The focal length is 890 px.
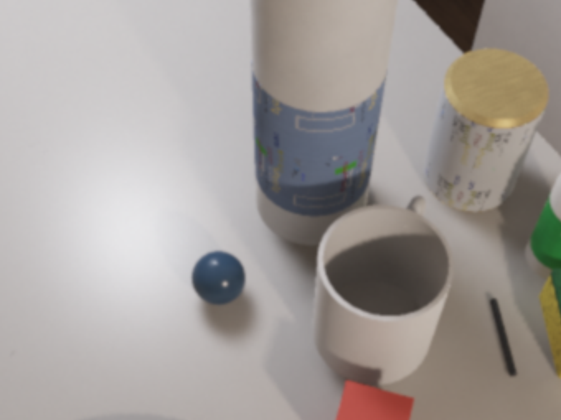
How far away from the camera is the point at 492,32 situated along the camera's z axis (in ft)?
4.430

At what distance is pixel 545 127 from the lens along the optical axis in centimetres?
133.1

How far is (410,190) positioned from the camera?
712 millimetres

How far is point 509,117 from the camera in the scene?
0.611 meters

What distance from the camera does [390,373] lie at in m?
0.601

